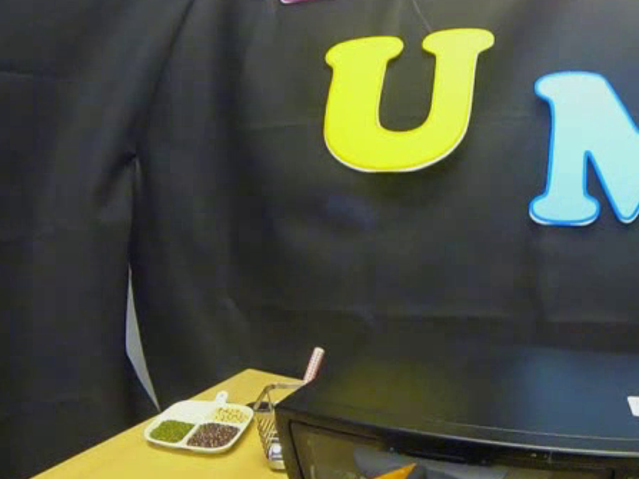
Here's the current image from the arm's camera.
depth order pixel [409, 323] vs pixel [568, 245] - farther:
Pixel [409, 323].
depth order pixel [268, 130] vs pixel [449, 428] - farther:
Pixel [268, 130].
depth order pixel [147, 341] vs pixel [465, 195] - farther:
Pixel [147, 341].
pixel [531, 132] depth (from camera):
0.746m.
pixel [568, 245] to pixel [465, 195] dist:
0.208m.
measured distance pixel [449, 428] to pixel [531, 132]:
0.659m.
